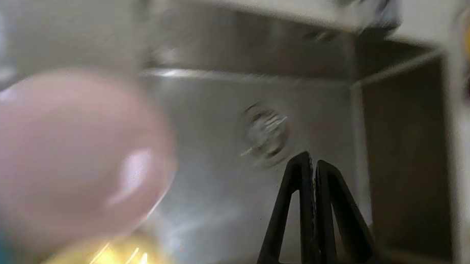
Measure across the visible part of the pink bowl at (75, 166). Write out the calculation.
Physical size ≈ 13.0 cm
Opposite edges: (52, 72), (92, 236)
Size in pixels = √((92 - 52)² + (236 - 72)²) = 169 px
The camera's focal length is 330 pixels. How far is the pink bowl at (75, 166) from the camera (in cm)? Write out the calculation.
Distance from the camera = focal length · physical size / size in pixels = 330 · 13.0 / 169 = 25.4 cm
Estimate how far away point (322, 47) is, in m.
0.503
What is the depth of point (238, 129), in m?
0.587
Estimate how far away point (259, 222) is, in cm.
60.4
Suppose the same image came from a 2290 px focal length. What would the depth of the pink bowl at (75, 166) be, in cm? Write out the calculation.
Distance from the camera = focal length · physical size / size in pixels = 2290 · 13.0 / 169 = 176.2 cm
